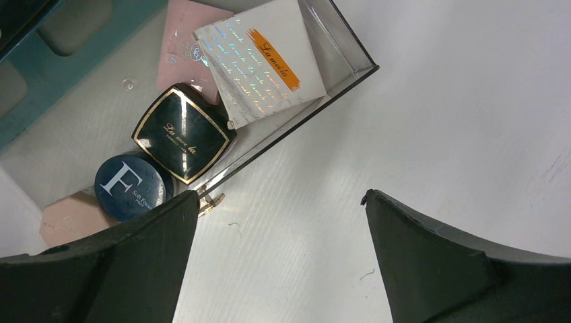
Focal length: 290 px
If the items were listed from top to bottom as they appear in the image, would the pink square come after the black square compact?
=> No
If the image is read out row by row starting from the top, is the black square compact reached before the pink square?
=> No
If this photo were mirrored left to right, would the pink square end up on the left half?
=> No
